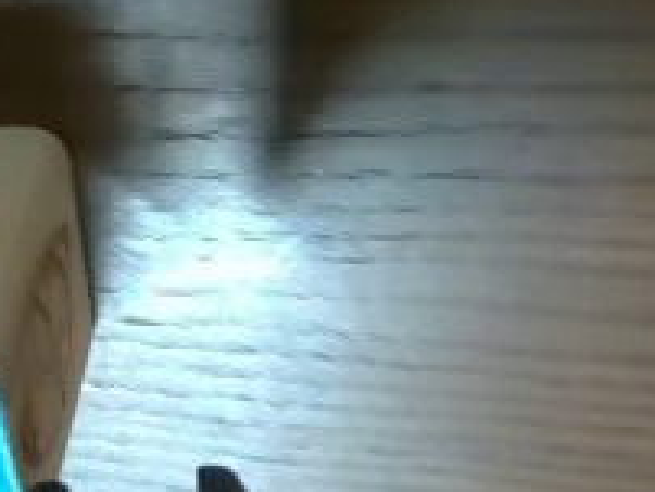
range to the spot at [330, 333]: 0.12 meters
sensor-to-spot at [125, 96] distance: 0.10 meters
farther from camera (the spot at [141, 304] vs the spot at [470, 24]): the spot at [141, 304]
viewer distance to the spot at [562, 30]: 0.09 meters
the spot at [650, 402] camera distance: 0.12 meters
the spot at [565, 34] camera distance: 0.09 meters
